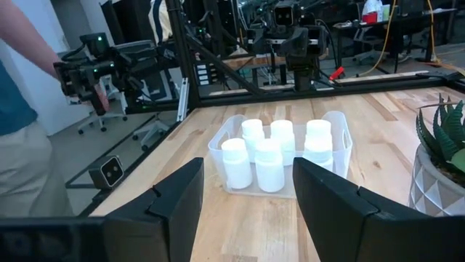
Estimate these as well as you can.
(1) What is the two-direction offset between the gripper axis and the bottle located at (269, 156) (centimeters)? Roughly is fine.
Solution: Move 4 centimeters to the right and 8 centimeters down.
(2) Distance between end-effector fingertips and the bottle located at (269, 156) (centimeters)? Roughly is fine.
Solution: It's 20 centimeters.
